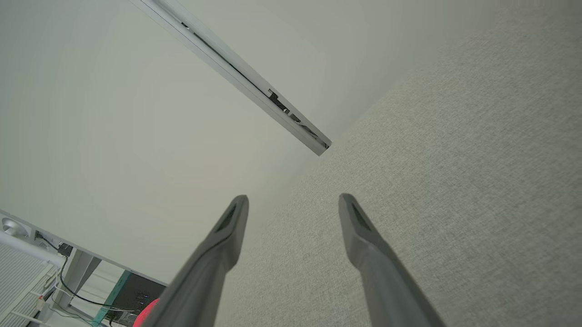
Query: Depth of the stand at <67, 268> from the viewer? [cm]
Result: 101.1 cm
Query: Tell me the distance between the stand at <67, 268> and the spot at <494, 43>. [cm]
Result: 162.4 cm
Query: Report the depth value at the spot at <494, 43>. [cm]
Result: 25.1 cm
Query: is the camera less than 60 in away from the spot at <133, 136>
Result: yes
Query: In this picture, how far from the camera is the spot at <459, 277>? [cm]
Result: 14.0 cm
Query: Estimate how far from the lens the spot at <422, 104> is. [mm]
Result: 284 mm
